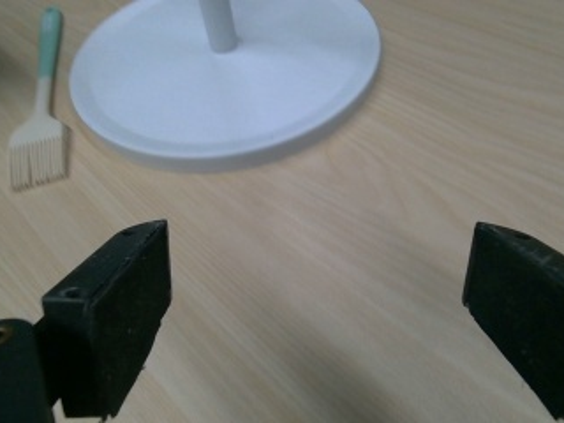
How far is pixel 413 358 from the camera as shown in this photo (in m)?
0.148

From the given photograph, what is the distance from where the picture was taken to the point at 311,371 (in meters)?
0.148

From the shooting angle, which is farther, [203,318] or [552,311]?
[203,318]

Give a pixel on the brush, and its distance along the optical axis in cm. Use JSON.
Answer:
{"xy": [39, 140], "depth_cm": 21.9}

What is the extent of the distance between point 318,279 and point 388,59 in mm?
165

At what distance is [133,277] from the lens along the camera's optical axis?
7.5 cm

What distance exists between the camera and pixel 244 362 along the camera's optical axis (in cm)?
15.1

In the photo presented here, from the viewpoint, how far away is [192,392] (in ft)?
0.478

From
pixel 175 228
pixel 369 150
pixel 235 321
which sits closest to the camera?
pixel 235 321

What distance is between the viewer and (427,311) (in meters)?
0.158

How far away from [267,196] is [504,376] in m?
0.127

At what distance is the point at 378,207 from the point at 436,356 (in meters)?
0.073

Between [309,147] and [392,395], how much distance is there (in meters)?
0.129

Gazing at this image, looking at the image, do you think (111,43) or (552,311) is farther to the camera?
(111,43)

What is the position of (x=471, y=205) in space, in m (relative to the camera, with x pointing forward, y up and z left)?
(0.186, 0.003, -0.092)

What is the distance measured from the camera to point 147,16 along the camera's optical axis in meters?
0.283

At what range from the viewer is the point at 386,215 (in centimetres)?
18.5

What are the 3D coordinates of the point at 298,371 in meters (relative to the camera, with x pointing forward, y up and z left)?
(0.148, -0.062, -0.007)
